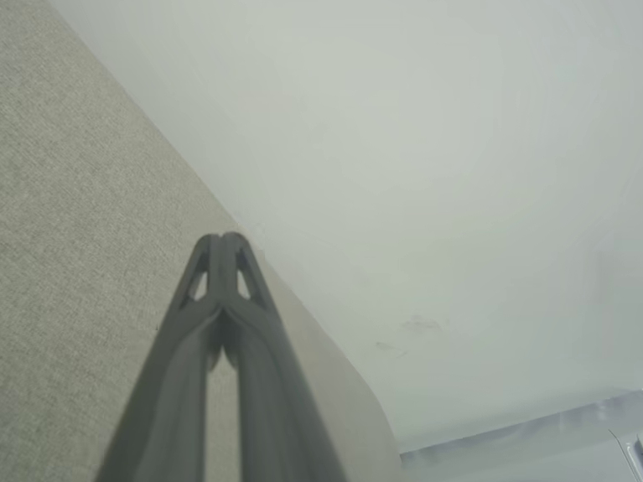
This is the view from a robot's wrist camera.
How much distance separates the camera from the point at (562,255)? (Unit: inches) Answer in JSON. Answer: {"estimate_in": 33.5}
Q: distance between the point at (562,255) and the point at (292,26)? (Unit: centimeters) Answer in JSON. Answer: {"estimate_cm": 65.2}
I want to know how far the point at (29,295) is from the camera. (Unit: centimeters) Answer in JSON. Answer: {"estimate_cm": 17.9}
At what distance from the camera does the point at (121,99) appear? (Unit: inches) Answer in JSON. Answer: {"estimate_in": 13.9}
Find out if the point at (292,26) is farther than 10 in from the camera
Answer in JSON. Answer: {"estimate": true}
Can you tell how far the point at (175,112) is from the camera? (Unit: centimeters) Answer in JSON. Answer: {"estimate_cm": 56.7}
